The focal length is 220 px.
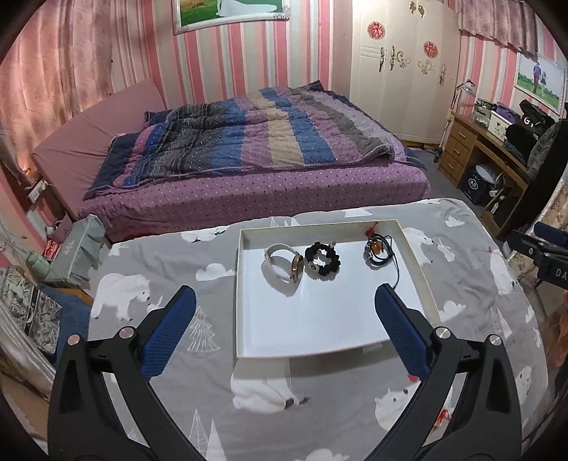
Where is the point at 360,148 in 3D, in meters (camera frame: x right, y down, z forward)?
(0.424, -0.434, 1.109)

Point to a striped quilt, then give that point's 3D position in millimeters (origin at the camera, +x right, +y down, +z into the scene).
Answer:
[249, 135], at (-219, -573, 1285)

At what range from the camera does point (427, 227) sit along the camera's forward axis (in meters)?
0.451

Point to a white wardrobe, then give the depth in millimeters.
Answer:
(398, 71), 1715 millimeters

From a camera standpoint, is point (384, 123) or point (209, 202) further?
point (384, 123)

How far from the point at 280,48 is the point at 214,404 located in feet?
9.582

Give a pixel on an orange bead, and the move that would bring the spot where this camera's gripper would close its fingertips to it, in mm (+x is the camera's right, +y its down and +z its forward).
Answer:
(377, 251), offset (187, 15, 277)

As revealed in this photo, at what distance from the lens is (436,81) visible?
1737mm

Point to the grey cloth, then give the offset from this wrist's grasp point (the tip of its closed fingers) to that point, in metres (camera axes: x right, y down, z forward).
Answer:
(178,255), offset (-0.213, 0.025, 0.272)

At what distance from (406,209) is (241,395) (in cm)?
53.3

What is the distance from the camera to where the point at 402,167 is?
42.92 inches

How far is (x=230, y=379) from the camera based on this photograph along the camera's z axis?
0.833 ft

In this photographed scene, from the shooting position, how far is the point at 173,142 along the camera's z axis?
4.278 ft

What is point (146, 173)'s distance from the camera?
1065 millimetres

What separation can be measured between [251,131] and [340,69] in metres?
1.577

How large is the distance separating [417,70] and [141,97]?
3093 mm

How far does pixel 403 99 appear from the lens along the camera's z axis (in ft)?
6.464

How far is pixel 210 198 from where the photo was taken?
1011 mm

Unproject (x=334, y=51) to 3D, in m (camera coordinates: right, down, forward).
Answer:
(0.608, -2.099, 1.953)

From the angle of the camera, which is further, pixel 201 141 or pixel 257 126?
pixel 257 126

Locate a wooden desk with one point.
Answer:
(486,149)

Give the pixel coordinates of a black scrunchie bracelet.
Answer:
(322, 262)

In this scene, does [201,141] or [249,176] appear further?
[201,141]
